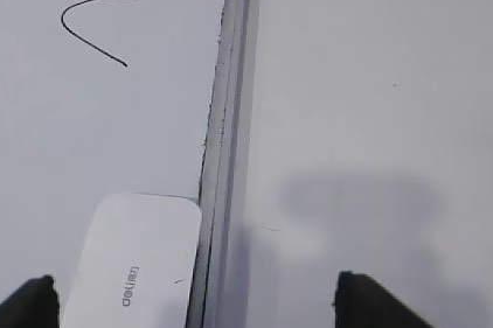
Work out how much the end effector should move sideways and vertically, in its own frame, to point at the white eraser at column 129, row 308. Move 3.0cm to the left and 9.8cm down.
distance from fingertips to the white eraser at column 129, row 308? The gap is 17.0cm.
